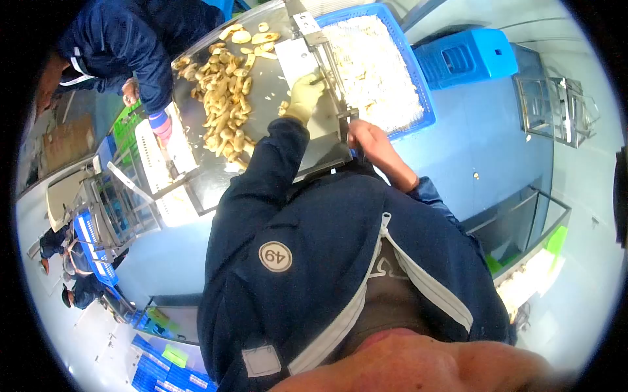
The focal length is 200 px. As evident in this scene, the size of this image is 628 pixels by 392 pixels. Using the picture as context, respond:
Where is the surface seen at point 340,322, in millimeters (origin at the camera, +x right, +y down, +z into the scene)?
(10, 91, 125)

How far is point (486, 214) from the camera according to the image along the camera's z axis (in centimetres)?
137.2

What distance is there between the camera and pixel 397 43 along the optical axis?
0.60 m

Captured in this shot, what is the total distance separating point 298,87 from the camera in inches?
16.25

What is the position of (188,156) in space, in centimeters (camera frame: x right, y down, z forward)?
(-46.5, -14.0, 56.0)

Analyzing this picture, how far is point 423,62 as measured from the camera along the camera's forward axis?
915 mm

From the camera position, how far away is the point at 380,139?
0.34 meters

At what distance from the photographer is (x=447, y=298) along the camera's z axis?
0.12 m

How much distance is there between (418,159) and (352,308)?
1.45 metres

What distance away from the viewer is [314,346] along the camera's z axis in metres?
0.12

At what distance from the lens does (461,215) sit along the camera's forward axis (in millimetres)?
1434

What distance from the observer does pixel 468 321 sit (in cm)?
11.9

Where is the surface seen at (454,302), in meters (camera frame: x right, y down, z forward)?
(0.105, 0.086, 0.122)

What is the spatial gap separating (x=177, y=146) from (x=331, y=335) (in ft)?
2.35

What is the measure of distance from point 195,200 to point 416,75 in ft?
3.23
